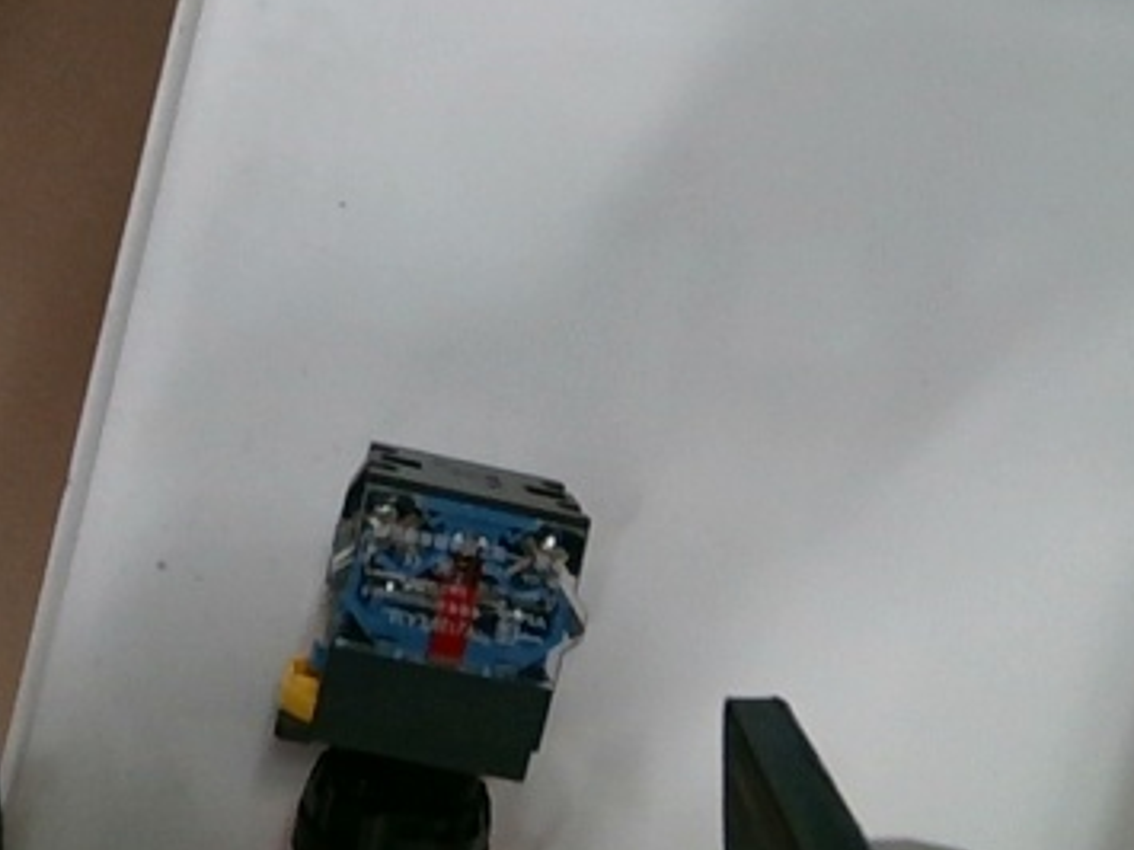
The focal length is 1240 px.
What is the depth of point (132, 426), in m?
0.202
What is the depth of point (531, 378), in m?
0.204
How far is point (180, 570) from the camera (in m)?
0.205
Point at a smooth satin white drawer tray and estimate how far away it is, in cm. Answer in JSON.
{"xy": [854, 139], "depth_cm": 20.2}
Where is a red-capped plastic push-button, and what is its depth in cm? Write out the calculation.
Location: (429, 717)
Edges: (278, 712), (522, 774)
Size in pixels = sqrt((522 - 278)^2 + (774 - 712)^2) = 252 px
Real size ≈ 3.7 cm
Distance = focal length * real size / size in pixels = 1240 * 3.7 / 252 = 18.2 cm
